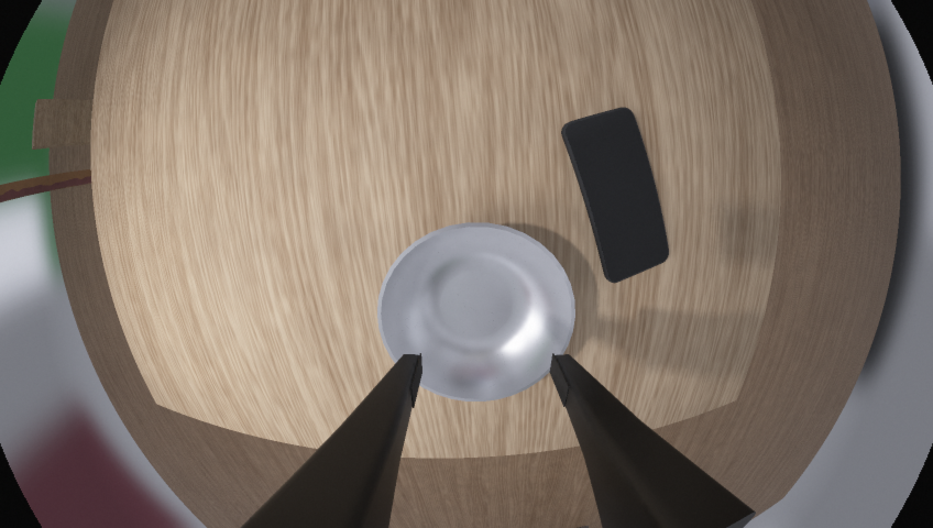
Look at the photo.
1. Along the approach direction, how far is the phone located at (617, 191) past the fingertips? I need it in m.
About 0.109m
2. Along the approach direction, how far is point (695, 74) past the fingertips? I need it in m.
About 0.112m
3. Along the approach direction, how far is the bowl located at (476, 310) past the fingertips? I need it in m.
About 0.117m
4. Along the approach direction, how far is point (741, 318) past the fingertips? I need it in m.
About 0.117m
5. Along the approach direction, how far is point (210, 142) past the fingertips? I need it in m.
About 0.121m
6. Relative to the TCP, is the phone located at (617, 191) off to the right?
Yes
